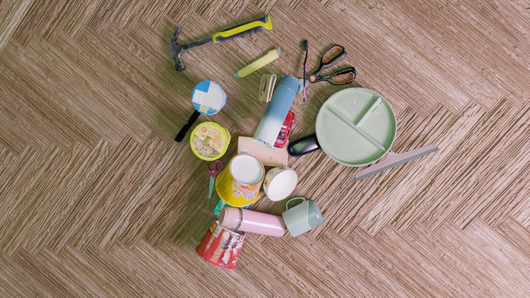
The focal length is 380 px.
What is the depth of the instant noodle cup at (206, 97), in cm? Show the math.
Edge pixels: (191, 97), (226, 97)
Real size parallel to the image plane ≈ 10.6 cm
Size in pixels = 226 - 191 = 35 px
Depth = focal length × real size / size in pixels = 380 × 10.6 / 35 = 115.1 cm
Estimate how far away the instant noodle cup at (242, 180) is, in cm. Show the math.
Edge pixels: (239, 154), (239, 207)
Real size parallel to the image plane ≈ 15.8 cm
Size in pixels = 207 - 154 = 53 px
Depth = focal length × real size / size in pixels = 380 × 15.8 / 53 = 113.3 cm
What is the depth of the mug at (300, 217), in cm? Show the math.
Edge pixels: (284, 223), (318, 206)
Real size parallel to the image plane ≈ 11.6 cm
Size in pixels = √((318 - 284)² + (223 - 206)²) = 38 px
Depth = focal length × real size / size in pixels = 380 × 11.6 / 38 = 116.0 cm
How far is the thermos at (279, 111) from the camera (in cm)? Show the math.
Edge pixels: (293, 76), (262, 144)
Real size parallel to the image plane ≈ 21.8 cm
Size in pixels = √((293 - 262)² + (144 - 76)²) = 75 px
Depth = focal length × real size / size in pixels = 380 × 21.8 / 75 = 110.5 cm
